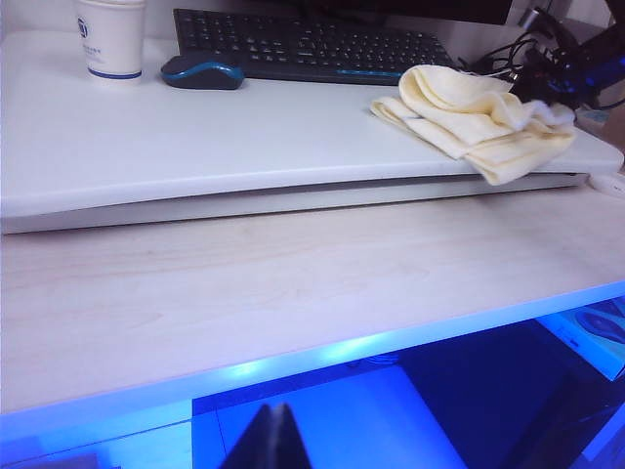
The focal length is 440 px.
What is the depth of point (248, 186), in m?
0.379
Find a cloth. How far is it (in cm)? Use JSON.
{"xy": [470, 116], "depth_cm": 48.5}
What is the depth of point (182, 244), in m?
0.365
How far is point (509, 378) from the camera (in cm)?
77.7
